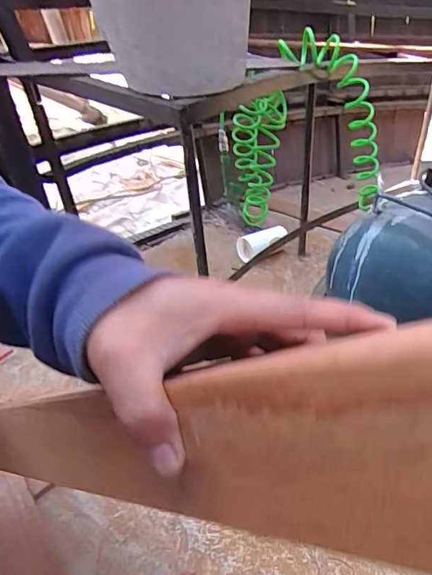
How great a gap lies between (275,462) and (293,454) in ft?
0.04

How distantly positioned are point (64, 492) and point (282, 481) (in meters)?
0.63

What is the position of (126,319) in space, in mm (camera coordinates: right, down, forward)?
(-38, 18, 214)

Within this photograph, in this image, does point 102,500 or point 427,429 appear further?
point 102,500

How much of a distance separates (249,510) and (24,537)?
58.4cm

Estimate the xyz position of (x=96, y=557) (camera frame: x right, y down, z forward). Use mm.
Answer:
(-153, 372, 581)

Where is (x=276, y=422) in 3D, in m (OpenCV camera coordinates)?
(0.022, 0.048, 0.141)

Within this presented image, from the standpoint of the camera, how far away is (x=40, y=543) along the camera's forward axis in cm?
60.3

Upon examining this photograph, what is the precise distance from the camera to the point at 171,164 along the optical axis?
6.299 feet

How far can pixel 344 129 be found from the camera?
1624mm

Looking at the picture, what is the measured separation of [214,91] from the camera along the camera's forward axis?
0.73 metres

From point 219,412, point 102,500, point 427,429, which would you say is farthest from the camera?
point 102,500

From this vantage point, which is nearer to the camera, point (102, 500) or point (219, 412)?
point (219, 412)

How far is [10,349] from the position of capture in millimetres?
948

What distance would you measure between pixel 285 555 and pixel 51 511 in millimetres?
341

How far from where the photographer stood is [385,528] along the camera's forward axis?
0.357ft

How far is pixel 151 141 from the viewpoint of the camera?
1282 mm

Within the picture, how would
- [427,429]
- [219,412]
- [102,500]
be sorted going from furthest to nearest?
[102,500], [219,412], [427,429]

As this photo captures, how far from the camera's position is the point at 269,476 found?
0.483 feet

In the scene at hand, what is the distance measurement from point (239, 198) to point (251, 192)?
1.83 inches

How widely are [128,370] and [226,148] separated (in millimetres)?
1121

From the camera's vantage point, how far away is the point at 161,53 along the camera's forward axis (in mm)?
689
